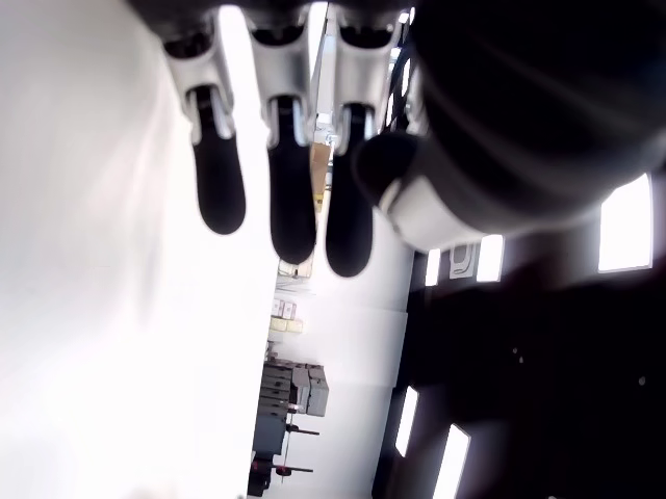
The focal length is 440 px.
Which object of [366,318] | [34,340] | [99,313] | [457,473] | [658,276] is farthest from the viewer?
[366,318]

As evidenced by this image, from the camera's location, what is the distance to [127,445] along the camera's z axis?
138 millimetres

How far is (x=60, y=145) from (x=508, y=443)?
3701 mm

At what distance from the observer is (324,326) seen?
15.850ft

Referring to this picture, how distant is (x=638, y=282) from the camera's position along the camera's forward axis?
2.190 meters

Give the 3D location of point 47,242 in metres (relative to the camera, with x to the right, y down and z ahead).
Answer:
(-0.062, -0.003, 0.079)

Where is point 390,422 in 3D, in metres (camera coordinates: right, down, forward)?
(0.718, 2.005, 4.966)

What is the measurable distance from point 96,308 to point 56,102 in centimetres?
6.0

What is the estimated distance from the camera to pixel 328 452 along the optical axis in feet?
15.906

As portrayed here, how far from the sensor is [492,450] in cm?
323.3

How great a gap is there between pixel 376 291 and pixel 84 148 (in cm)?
492.4

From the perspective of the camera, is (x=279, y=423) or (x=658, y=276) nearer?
(x=658, y=276)

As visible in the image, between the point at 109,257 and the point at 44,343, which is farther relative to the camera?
the point at 109,257

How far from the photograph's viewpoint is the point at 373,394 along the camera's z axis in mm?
4952

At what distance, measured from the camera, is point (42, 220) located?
0.248 ft

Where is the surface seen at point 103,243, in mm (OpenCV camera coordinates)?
(-63, -4, 107)

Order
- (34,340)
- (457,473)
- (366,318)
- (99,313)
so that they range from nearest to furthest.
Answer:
(34,340) → (99,313) → (457,473) → (366,318)

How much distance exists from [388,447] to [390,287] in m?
1.999

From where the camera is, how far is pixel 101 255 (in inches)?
4.23

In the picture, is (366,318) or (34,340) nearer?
(34,340)

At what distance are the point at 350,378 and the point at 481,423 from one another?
1.793 meters

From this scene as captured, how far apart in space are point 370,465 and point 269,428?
1.946m

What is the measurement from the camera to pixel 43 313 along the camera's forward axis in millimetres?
80
